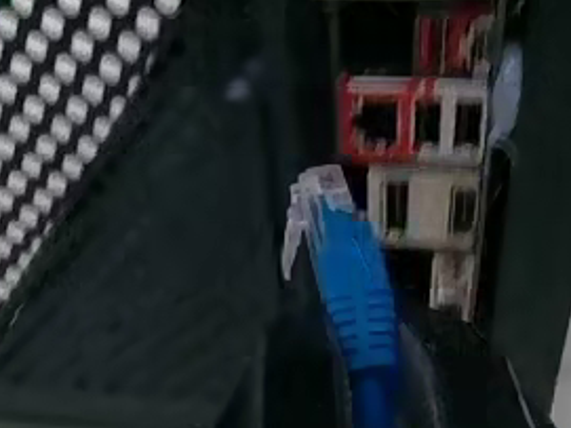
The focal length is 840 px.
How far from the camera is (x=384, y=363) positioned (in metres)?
0.084

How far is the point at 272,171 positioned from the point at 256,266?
1.18 inches

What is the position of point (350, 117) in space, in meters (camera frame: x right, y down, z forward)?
(0.014, -0.021, 0.184)

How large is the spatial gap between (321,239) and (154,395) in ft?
0.539

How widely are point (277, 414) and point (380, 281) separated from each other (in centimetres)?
2.6

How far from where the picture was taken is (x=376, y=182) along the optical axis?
19.3 cm

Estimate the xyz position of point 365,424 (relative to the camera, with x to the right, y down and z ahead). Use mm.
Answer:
(8, 20, 80)

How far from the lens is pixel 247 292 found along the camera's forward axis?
217mm

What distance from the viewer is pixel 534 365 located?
0.221m

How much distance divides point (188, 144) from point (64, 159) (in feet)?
0.104

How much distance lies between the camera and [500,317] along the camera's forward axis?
0.699 feet

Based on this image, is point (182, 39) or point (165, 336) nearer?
point (182, 39)

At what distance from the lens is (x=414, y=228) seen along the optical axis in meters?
0.200

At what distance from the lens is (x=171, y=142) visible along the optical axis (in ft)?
0.628

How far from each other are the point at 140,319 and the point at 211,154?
62 mm

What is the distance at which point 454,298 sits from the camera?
0.211 meters

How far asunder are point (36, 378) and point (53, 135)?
0.302ft

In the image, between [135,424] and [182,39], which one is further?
[135,424]

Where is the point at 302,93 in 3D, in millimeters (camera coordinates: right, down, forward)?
(4, -26, 181)

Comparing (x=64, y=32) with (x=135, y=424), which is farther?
(x=135, y=424)

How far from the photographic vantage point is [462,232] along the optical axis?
200mm
